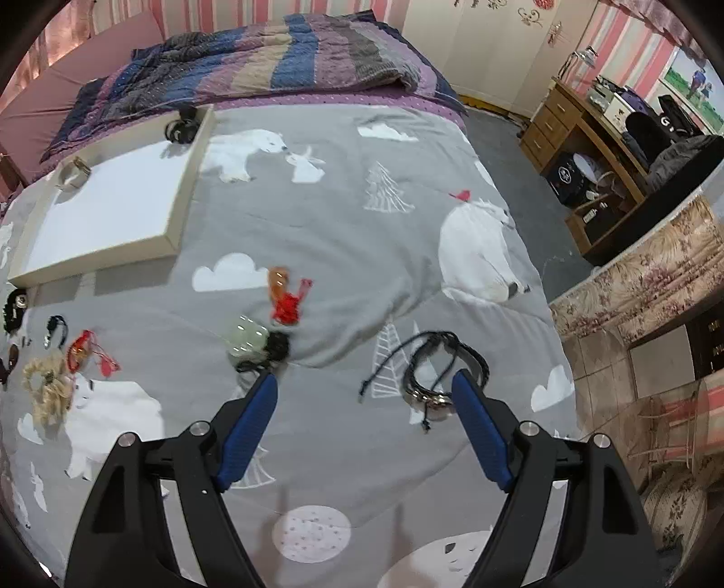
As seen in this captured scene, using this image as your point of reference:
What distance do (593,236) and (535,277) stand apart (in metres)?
1.705

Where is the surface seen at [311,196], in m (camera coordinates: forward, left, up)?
(0.264, 0.051, 0.101)

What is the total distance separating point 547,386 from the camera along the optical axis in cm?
21.8

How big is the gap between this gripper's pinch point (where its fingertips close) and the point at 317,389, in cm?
8.3

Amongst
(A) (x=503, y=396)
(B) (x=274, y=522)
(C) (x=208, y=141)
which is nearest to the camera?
(B) (x=274, y=522)

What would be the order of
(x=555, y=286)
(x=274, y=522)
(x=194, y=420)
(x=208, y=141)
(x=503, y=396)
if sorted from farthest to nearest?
(x=555, y=286) → (x=208, y=141) → (x=503, y=396) → (x=194, y=420) → (x=274, y=522)

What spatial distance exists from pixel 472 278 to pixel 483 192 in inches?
5.46

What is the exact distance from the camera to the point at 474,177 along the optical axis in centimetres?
32.4

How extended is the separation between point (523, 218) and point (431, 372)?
158.1 cm

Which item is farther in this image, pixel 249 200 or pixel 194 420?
pixel 249 200

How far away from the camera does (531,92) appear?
174.1cm

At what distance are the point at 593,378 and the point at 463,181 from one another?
1.429 m

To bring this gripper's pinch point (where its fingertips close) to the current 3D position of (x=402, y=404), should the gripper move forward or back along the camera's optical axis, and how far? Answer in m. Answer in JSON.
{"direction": "forward", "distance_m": 0.073}

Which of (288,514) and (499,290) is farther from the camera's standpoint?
(499,290)

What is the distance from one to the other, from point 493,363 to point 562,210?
1.989m

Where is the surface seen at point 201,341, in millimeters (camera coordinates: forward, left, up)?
(195, 130, -36)

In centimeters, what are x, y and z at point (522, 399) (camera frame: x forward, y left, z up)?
(21.2, -14.6, -9.4)

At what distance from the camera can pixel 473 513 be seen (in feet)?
0.547

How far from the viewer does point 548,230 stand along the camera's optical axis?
1.420m

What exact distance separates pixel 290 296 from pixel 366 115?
0.987 feet

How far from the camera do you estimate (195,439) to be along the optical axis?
6.0cm

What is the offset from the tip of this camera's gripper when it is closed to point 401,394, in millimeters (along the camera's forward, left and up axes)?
(76, -29, -39)

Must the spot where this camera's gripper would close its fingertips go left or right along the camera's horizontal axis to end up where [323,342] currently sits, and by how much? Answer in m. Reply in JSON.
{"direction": "left", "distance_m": 0.031}

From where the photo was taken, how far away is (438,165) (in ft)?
1.042

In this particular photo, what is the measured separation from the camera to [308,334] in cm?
21.0

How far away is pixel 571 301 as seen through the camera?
856mm

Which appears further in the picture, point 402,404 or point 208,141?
point 208,141
